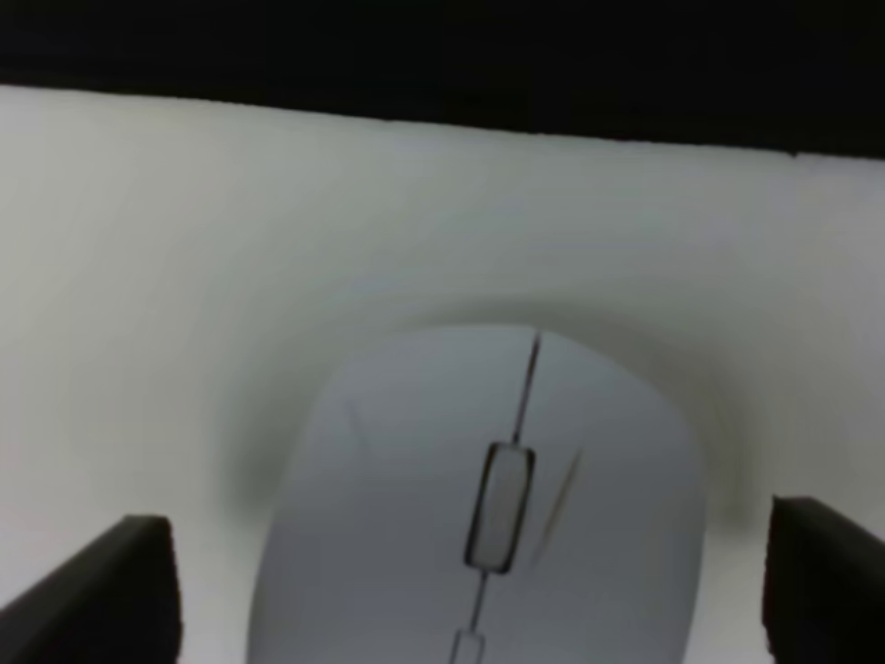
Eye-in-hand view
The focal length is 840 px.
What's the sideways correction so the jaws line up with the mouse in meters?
right 0.004 m
